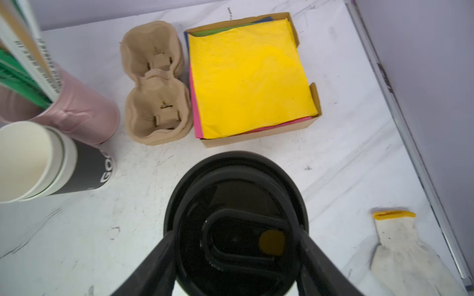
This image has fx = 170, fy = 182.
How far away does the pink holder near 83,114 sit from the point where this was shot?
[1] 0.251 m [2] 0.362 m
[1]
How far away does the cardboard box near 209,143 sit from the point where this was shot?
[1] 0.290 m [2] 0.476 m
[1]
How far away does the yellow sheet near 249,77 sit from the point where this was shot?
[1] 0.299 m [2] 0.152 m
[1]
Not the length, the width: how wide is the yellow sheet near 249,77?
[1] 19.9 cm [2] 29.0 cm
[1]
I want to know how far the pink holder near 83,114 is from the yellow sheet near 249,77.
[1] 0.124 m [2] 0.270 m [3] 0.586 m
[2]
